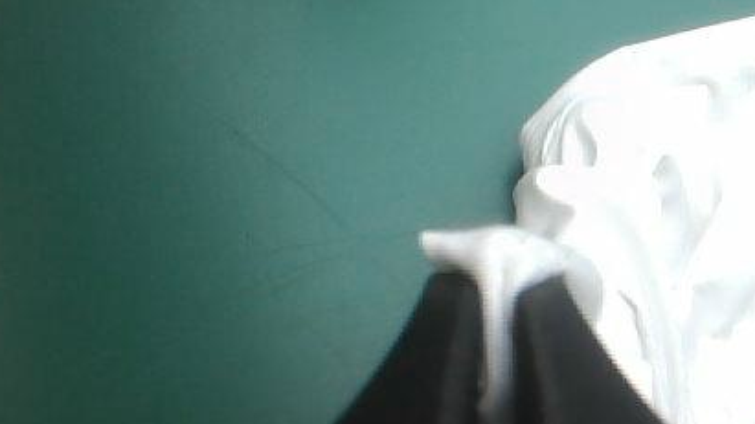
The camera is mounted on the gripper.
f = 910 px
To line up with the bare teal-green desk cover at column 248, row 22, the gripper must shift left.
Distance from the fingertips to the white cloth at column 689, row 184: 30.7 centimetres.
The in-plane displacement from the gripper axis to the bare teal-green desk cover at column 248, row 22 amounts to 12.8 centimetres to the left and 6.1 centimetres down.
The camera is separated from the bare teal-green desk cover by 48.0 centimetres.
